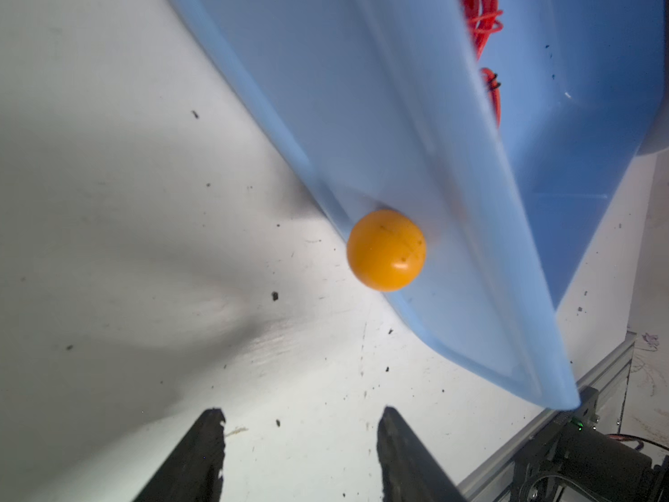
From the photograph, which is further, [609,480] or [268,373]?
[609,480]

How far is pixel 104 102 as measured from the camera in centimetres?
7.5

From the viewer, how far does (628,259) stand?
46.5 cm

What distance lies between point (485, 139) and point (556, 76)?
0.688 ft

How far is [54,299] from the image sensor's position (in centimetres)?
7.4

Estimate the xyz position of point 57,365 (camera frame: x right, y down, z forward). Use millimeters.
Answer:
(-78, 30, 77)

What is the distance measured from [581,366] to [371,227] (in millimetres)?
443

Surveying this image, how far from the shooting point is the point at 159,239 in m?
0.088

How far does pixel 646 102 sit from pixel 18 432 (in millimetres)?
322

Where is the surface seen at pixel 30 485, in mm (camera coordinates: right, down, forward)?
(-86, 62, 76)

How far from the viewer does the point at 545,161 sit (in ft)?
0.686

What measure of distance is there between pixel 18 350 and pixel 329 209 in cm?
10.2

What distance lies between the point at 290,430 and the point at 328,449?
1.12 inches

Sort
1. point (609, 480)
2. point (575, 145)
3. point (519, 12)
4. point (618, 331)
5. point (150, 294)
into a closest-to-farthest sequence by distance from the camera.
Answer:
point (150, 294)
point (519, 12)
point (575, 145)
point (609, 480)
point (618, 331)

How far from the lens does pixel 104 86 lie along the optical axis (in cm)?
7.5

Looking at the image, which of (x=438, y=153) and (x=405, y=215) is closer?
(x=438, y=153)

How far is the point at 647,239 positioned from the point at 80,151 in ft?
2.461

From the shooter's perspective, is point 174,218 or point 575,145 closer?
point 174,218

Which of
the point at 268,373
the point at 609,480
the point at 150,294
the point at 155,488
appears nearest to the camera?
the point at 155,488

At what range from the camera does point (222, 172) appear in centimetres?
9.7

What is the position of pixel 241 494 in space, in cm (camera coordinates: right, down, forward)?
(-3.8, 9.3, 12.1)

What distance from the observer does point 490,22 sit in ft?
0.474

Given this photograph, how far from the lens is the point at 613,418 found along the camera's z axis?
0.556 m
